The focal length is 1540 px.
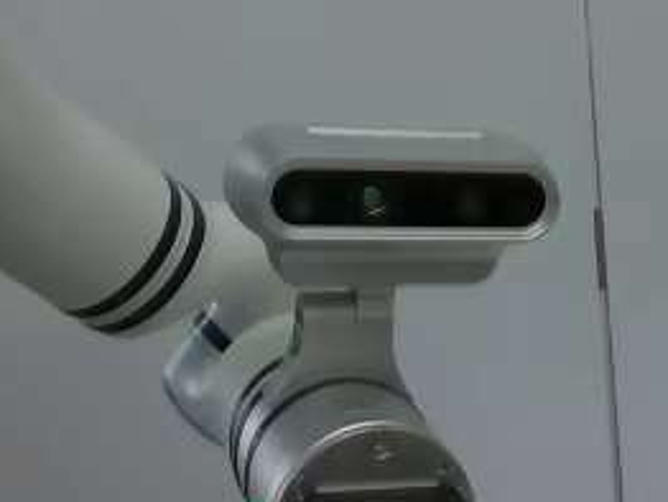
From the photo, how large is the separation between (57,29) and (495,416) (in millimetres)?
310

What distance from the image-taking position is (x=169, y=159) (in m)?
0.832

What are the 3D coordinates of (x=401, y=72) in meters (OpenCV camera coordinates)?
(0.035, -0.095, 0.818)

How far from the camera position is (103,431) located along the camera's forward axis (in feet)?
2.786

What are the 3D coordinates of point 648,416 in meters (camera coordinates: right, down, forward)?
(0.169, 0.090, 0.827)

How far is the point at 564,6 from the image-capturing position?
80.8 centimetres

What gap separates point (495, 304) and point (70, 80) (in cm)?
25.5

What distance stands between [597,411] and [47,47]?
0.351 m

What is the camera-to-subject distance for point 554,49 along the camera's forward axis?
81.0 centimetres

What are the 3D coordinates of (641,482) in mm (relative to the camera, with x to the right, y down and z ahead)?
(165, 125, 830)

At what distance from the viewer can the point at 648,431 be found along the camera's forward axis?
2.715ft

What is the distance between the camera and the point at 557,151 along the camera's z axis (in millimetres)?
816

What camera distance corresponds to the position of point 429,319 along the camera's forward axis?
2.726ft

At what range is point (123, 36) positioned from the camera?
82.7 cm

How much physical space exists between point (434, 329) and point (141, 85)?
0.665 feet

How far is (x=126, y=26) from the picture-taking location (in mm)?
827
